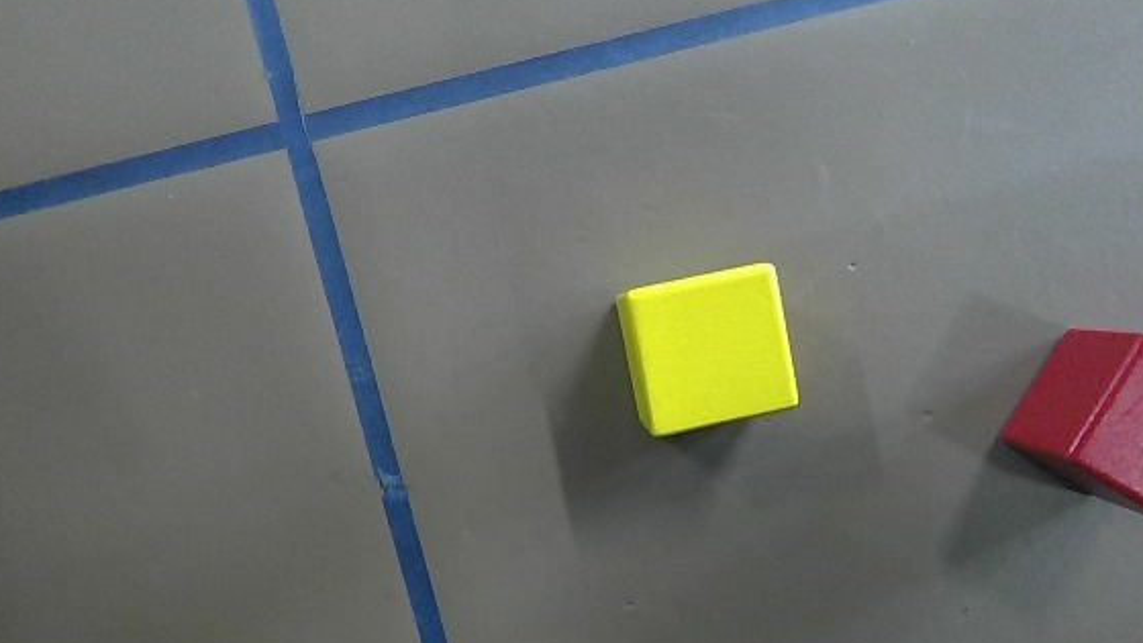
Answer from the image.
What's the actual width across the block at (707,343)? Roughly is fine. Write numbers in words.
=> five centimetres
